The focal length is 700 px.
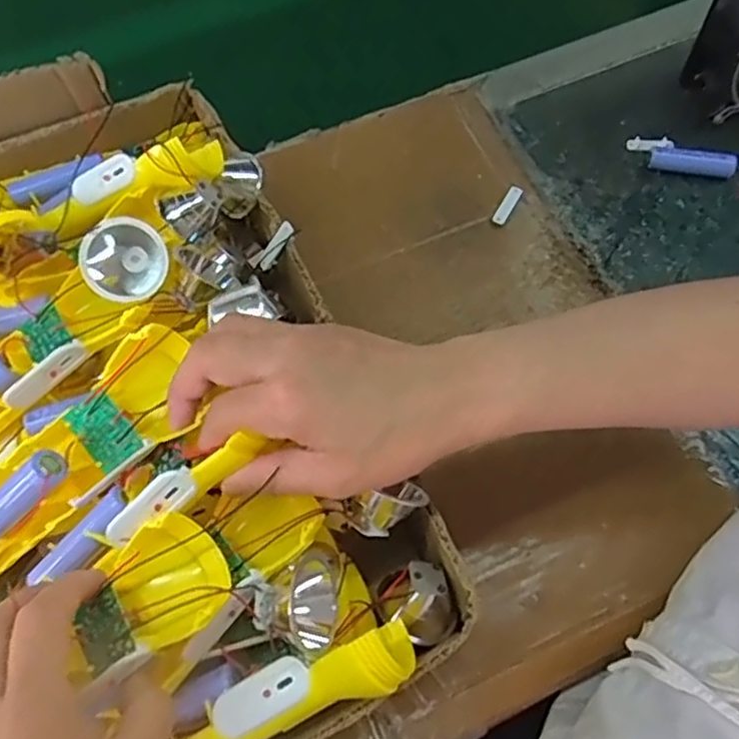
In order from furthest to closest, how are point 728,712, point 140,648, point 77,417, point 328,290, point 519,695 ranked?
point 328,290, point 519,695, point 77,417, point 140,648, point 728,712

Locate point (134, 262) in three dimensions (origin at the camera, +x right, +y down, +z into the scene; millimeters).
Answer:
(-128, -59, 384)

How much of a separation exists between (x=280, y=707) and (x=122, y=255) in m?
0.240

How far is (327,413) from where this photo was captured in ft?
0.921

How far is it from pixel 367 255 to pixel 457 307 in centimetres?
7.9

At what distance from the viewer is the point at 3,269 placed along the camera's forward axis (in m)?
0.403

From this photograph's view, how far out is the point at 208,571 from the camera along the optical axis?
1.056ft

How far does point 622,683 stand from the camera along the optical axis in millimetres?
333

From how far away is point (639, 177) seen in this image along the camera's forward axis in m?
0.537

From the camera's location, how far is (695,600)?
12.79 inches

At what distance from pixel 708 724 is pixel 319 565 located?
17.8cm

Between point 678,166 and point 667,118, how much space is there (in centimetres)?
4.8

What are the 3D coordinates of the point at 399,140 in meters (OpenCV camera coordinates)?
(0.024, -0.187, 0.559)

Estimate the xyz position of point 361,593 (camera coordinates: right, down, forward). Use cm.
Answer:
(-0.4, 11.9, 38.0)

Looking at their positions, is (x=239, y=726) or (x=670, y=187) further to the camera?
(x=670, y=187)

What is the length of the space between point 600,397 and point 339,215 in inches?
11.41

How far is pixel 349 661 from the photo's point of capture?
305 mm

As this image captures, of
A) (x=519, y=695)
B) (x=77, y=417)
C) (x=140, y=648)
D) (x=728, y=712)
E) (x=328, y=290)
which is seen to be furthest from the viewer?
(x=328, y=290)

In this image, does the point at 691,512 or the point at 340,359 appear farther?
the point at 691,512

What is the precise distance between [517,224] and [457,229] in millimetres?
46

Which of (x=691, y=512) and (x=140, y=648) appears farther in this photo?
(x=691, y=512)

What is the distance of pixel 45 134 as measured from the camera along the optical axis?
0.464m

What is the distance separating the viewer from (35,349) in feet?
1.217
